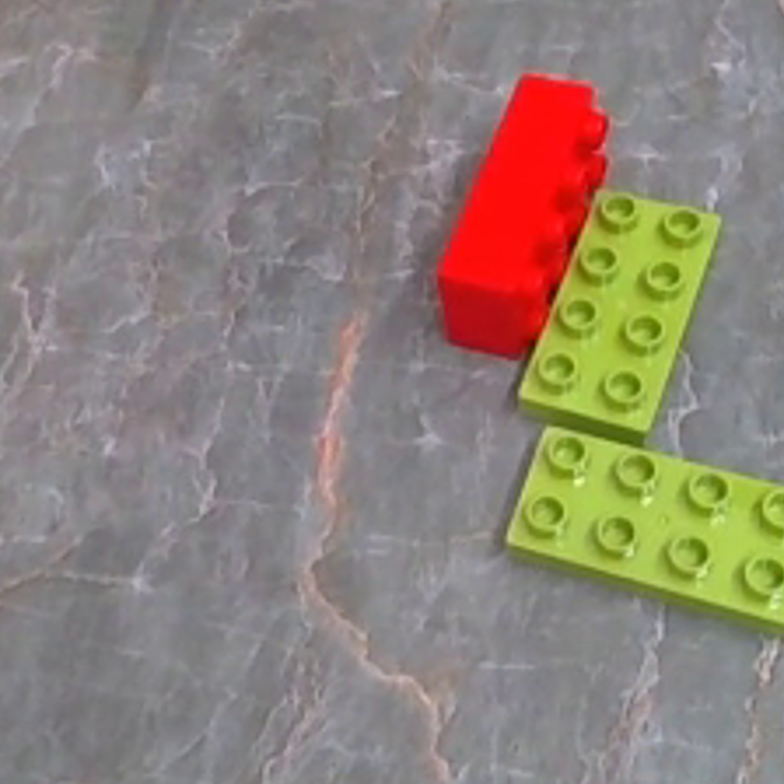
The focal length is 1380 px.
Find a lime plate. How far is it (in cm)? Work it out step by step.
Pixel: (621, 309)
Endpoints: (559, 294), (681, 335)
Size in the image = √((681 − 559)² + (335 − 294)²) = 129 px
True size ≈ 3.0 cm
Distance = focal length × true size / size in the image = 1380 × 3.0 / 129 = 32.1 cm
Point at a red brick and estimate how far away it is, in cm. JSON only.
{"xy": [523, 211], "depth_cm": 32.7}
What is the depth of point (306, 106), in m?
0.397
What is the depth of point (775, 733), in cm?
28.8
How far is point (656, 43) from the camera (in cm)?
38.2
